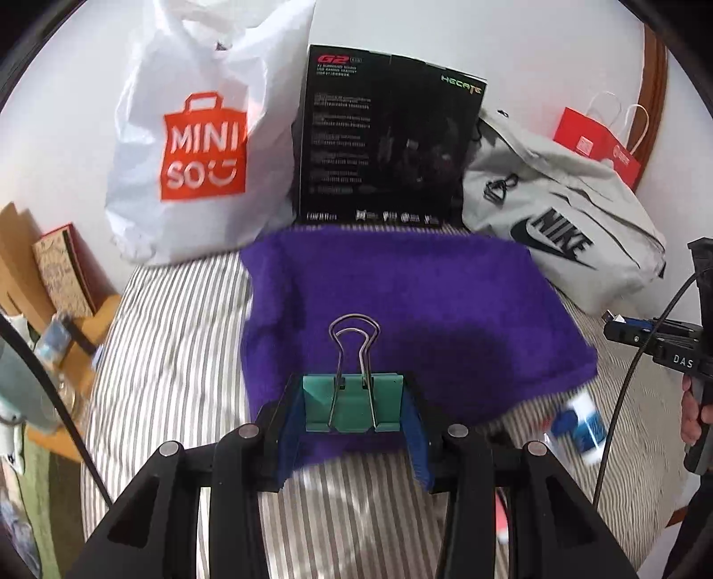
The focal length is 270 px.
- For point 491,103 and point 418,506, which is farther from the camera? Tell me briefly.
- Point 491,103 is the farther one.
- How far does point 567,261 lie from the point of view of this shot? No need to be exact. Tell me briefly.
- Its depth is about 29 centimetres.
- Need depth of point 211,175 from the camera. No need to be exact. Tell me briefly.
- Somewhere near 20 centimetres.
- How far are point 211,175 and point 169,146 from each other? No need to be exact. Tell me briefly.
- Close to 6 centimetres.
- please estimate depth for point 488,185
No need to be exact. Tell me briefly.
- Estimated at 32 centimetres.
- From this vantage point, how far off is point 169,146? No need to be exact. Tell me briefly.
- 17 centimetres, roughly.
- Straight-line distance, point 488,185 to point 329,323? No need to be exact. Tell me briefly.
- I get 29 centimetres.
